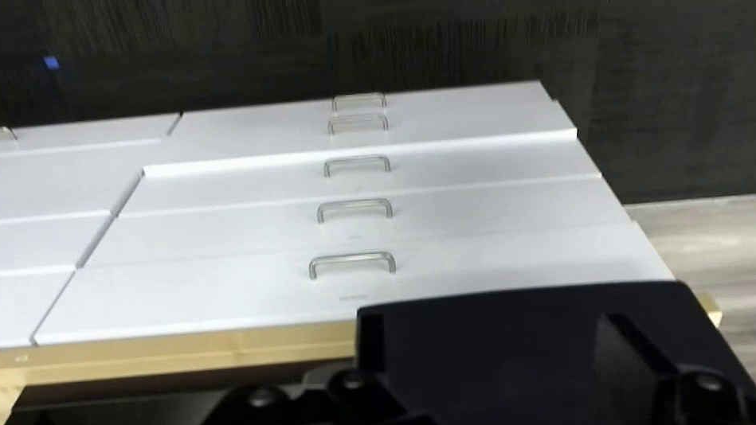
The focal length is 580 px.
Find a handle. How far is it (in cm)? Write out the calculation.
Location: (346, 120)
Edges: (327, 126), (387, 121)
Size in the image = sqrt((387 - 327)^2 + (126 - 121)^2) = 60 px
Real size ≈ 12.2 cm
Depth = focal length * real size / size in the image = 580 * 12.2 / 60 = 117.9 cm
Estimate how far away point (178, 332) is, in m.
0.710
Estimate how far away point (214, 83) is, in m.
1.411
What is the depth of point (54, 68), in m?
1.379
